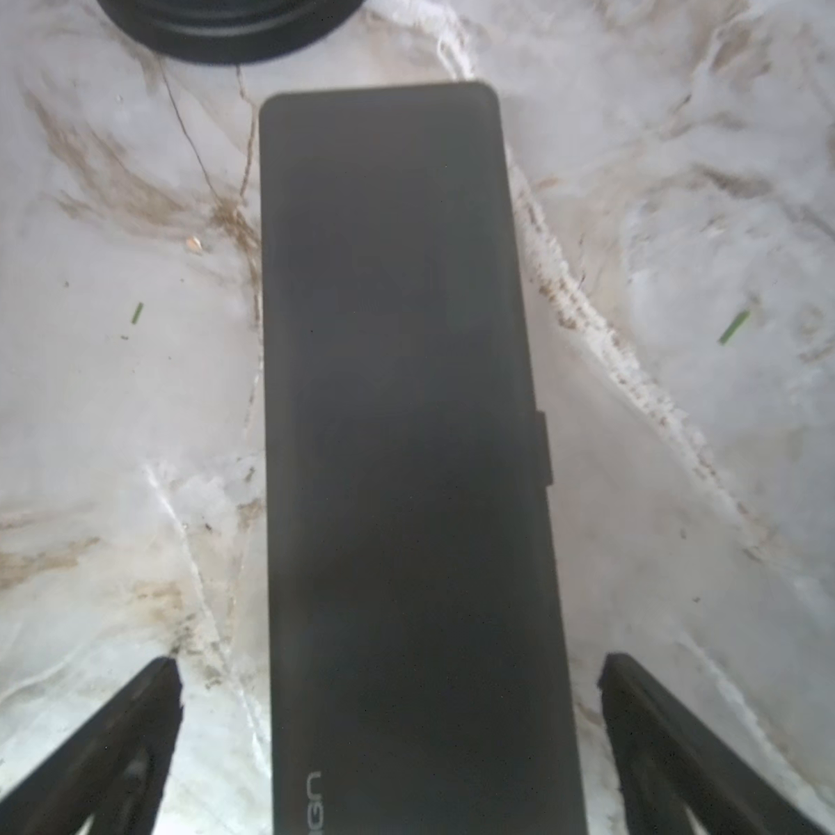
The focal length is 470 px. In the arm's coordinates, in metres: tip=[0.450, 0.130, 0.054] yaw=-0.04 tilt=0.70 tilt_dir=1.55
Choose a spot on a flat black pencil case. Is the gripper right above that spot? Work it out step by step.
Flat black pencil case: pixel (407, 433)
Where the gripper would land: (395, 666)
Offset right in the image ≈ 0.002 m
Offset up in the image ≈ 0.050 m
Image right, in the arm's axes = (cos(yaw), sin(yaw)) = (cos(-0.04), sin(-0.04)) = (0.999, -0.040)
Image up, in the arm's axes = (-sin(yaw), cos(yaw)) = (0.040, 0.999)
Move = offset right × image right + offset up × image up = 0.002 × (0.999, -0.040) + 0.050 × (0.040, 0.999) = (0.004, 0.050) m
Goal = tip + move = (0.450, 0.130) + (0.004, 0.050) = (0.454, 0.180) m
Length of the move = √(0.004² + 0.050²) = 0.050 m
Lined up (within 0.02 m)? 0.050 ≥ 0.02, so no
